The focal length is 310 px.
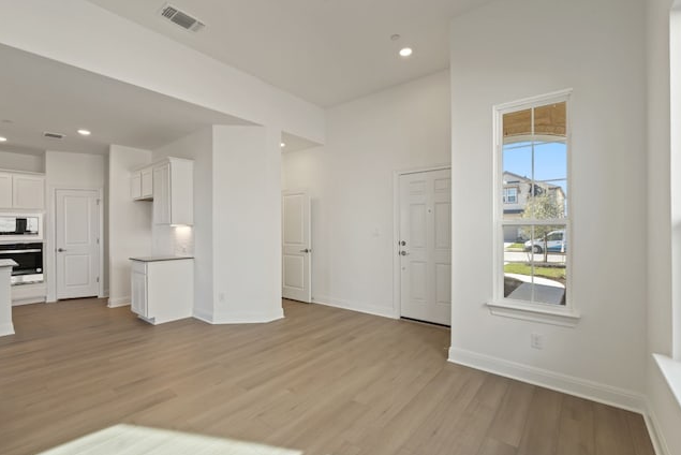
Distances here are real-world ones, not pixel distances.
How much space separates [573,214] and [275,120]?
3.90m

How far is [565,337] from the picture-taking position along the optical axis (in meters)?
2.57

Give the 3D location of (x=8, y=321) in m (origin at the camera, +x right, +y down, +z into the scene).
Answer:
(-4.28, 1.21, 4.05)

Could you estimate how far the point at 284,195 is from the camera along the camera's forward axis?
603 cm

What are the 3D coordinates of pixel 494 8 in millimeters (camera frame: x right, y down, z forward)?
(1452, -2061, 2950)

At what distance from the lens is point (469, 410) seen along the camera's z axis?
2.31 m

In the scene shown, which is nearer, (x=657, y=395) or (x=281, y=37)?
(x=657, y=395)

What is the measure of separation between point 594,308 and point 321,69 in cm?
398

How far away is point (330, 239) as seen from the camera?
18.0ft

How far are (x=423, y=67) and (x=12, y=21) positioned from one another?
162 inches

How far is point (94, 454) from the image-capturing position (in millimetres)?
1881

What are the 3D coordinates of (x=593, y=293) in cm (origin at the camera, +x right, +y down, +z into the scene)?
(199, 52, 246)

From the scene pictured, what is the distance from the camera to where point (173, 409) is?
2.35m

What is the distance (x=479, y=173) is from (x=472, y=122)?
50 cm

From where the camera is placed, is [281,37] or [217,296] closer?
[281,37]

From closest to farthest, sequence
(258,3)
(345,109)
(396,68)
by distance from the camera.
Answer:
(258,3), (396,68), (345,109)

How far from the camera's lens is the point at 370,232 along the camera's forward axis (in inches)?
196

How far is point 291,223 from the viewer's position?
5.90 metres

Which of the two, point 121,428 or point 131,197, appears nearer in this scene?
point 121,428

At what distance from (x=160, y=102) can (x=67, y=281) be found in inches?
186

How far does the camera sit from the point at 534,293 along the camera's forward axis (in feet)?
9.10

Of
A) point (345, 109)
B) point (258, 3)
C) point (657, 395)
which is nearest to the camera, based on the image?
point (657, 395)

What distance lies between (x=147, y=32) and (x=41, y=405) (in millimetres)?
3533
